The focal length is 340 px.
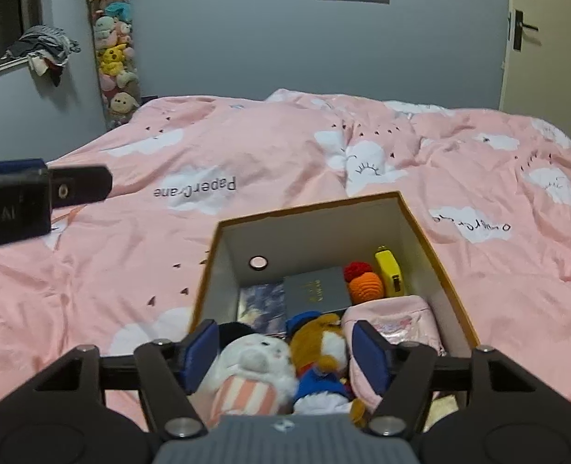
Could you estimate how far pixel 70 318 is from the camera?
1.301ft

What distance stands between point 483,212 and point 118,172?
0.74 meters

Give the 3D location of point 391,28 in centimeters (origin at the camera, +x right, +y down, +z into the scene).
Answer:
(61.9, -120.0, 172.5)

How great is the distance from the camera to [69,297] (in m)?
0.43

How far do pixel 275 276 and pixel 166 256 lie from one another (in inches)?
7.22

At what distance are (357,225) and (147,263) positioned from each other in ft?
1.02

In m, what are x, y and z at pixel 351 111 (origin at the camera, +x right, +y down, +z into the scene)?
(0.205, -0.377, 1.033)

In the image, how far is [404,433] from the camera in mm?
54

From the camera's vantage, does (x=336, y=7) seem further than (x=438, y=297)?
Yes

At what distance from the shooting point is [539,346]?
25.8 centimetres

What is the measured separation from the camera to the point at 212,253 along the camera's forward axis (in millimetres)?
367

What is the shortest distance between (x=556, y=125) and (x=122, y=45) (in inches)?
112.90

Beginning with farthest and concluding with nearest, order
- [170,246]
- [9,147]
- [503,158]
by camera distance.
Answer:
[9,147] > [503,158] > [170,246]

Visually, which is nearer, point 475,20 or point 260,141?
point 260,141

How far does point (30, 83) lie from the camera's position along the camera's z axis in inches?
53.44

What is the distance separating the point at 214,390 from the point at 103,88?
7.532 feet

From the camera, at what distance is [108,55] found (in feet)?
5.88

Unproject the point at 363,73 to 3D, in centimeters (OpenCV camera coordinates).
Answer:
(46.8, -96.3, 191.3)

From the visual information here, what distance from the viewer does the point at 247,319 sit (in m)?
0.40

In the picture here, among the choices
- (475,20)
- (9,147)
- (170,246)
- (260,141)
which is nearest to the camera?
(170,246)

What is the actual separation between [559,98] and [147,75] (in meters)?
2.75

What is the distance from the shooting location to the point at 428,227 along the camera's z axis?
514mm

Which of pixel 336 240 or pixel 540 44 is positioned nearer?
pixel 336 240
